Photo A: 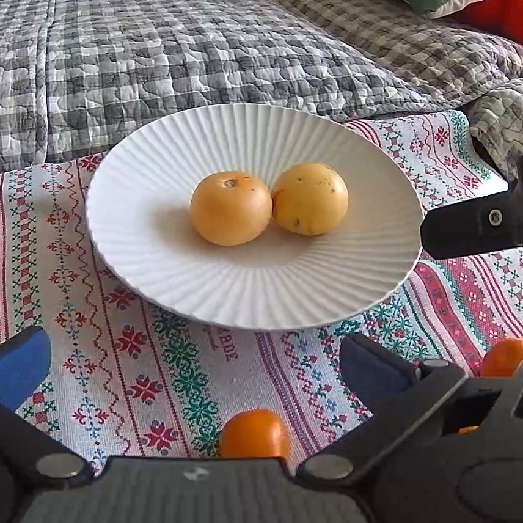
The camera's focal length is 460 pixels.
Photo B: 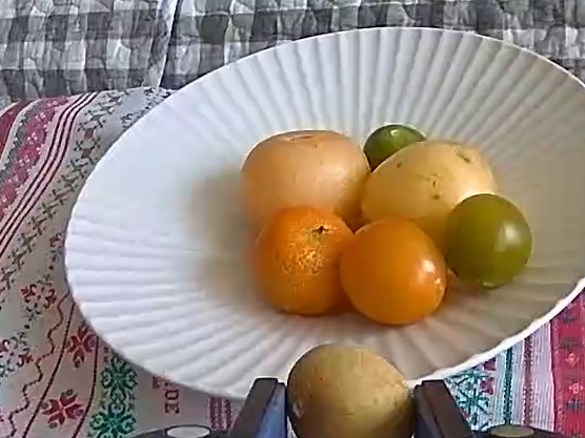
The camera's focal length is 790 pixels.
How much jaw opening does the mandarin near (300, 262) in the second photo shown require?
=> About 1.2 inches across.
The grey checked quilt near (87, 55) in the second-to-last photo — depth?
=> Approximately 15.6 inches.
